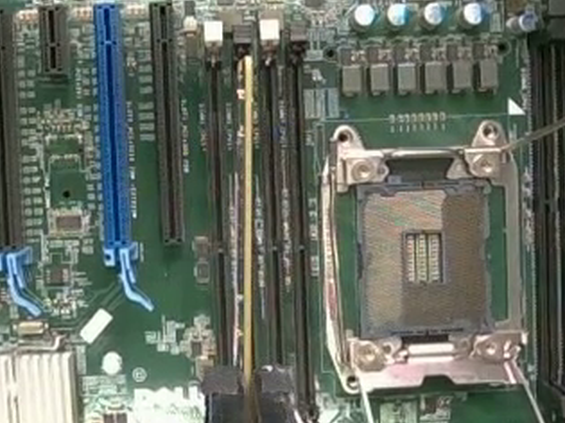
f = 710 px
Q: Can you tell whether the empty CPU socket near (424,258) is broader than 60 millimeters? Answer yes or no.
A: no
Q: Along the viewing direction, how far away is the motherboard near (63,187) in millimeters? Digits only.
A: 269
